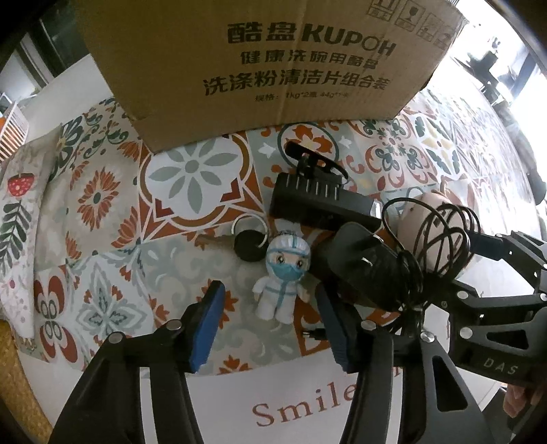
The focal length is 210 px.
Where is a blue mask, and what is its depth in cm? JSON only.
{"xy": [287, 272], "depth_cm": 11.0}
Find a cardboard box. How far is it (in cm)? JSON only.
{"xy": [192, 70], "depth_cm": 8.0}
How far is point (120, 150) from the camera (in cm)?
14.3
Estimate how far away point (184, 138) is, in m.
0.136
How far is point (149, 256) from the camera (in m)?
0.127
